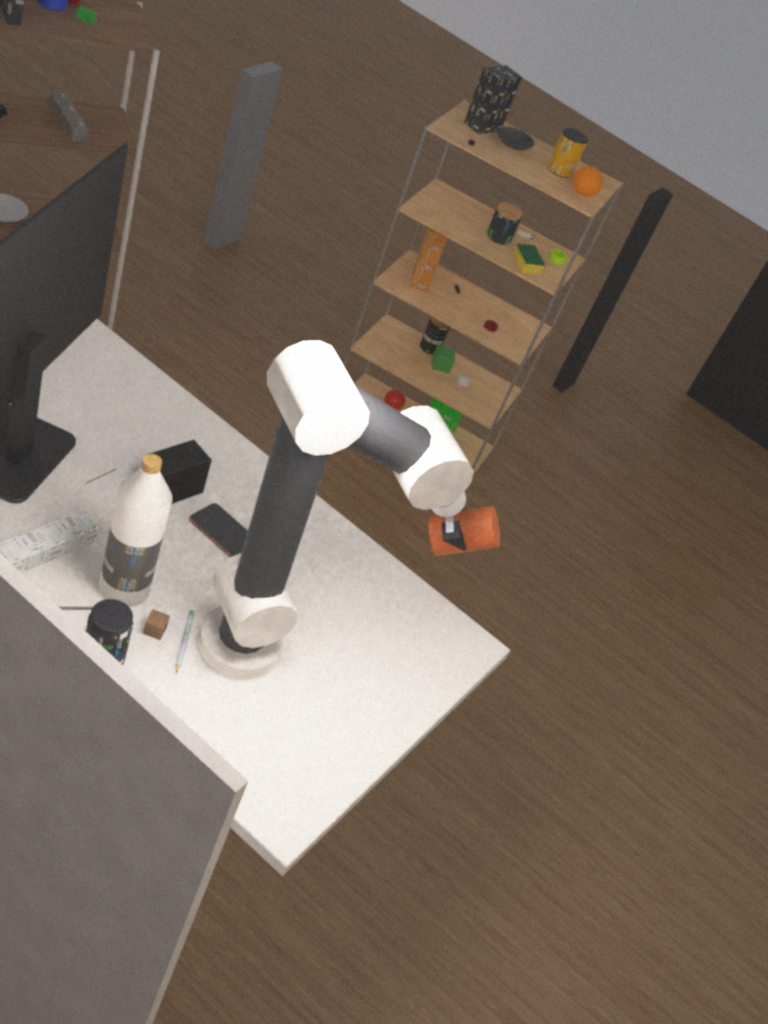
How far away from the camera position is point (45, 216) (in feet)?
6.191

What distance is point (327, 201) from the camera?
476.7 centimetres

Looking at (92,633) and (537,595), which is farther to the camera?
(537,595)

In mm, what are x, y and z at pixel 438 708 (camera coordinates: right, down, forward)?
(96, 346, 2091)

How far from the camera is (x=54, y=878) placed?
5.246 feet

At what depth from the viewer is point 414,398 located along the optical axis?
403.5 cm

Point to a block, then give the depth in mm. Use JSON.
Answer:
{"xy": [184, 469], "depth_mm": 2189}

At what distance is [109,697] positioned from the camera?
129.4cm

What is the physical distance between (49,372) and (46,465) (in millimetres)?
278

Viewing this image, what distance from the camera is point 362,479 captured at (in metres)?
3.673

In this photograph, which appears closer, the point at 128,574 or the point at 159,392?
the point at 128,574

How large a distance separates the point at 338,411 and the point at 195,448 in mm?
685

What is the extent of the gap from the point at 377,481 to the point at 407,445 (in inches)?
76.30

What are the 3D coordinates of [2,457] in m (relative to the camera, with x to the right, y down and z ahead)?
(-0.702, -0.100, 2.187)

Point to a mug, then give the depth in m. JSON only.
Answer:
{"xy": [472, 529], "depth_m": 2.031}

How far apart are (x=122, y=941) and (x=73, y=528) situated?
2.545 feet

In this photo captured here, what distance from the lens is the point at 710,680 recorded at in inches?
138.03

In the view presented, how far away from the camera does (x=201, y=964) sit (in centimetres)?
247.8

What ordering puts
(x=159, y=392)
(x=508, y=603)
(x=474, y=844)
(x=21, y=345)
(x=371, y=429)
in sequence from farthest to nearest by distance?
(x=508, y=603) → (x=474, y=844) → (x=159, y=392) → (x=21, y=345) → (x=371, y=429)
